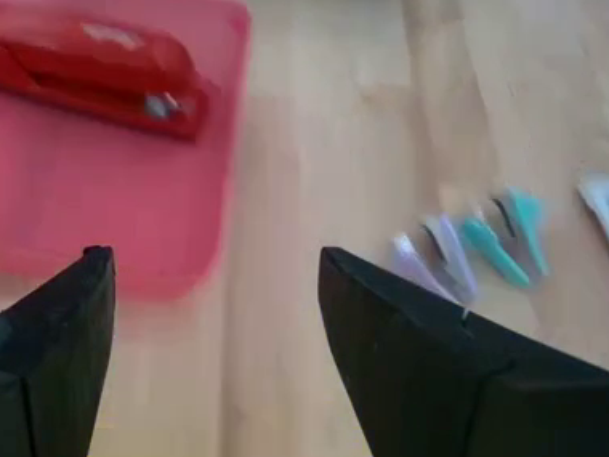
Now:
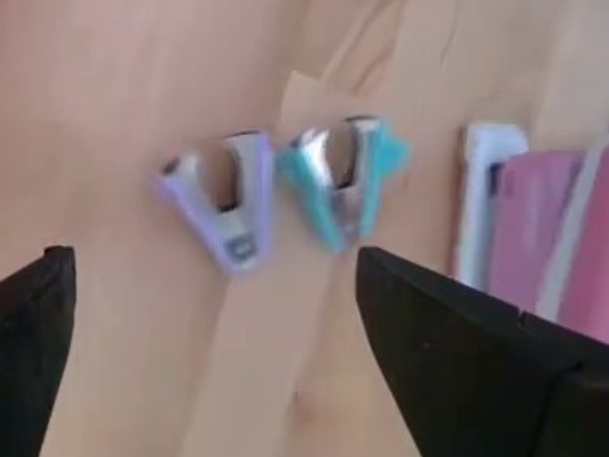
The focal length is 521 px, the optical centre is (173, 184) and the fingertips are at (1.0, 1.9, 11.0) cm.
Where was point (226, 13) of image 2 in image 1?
[386, 161]
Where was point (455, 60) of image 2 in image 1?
[543, 149]
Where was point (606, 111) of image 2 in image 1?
out of view
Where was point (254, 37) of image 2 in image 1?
[408, 169]
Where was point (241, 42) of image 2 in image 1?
[402, 173]
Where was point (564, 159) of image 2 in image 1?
out of view
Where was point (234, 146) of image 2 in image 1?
[427, 226]
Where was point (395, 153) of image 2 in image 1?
[534, 209]
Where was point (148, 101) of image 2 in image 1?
[364, 214]
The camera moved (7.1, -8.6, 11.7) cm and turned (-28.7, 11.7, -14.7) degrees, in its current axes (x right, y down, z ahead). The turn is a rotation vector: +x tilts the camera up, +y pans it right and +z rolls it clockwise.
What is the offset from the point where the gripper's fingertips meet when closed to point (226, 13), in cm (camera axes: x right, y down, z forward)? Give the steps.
Match in image 1: (386, 161)
Lens distortion: small
Without the rotation = (386, 161) rotated by (28.7, -11.7, 14.7) degrees = (323, -68)
Shift in x = 323 - 226 = 97 px
Pixels from centre = 323 - 173 = 150 px
Depth = (focal length · move right - pixels from centre · move ahead) / shift = (521 · 7.1 - 150 · 11.7) / 97 = (3699.1 - 1755) / 97 = 1944.1 / 97 = 20.0 cm
Right of the camera = (x - centre x) · depth / focal length = (226 - 173) · 20.0 / 521 = 2.0 cm
Down from the camera = (y - centre y) · depth / focal length = (13 - 184) · 20.0 / 521 = -6.6 cm
From the fingertips = (right, down, depth) - fingertips = (2.0, -6.6, 20.0) - (1.0, 1.9, 11.0) = (1.0, -8.5, 9.0) cm
Between the fingers? no
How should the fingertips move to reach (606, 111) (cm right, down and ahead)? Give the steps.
Match in image 1: out of view, so can't triangulate
Depth ≈ 25.9 cm
Right of the camera ≈ 21.8 cm
Down from the camera ≈ -3.7 cm
From the fingertips = (right, down, depth) - fingertips = (21.8, -3.7, 25.9) - (1.0, 1.9, 11.0) = (20.8, -5.6, 14.9) cm
Between the fingers? no
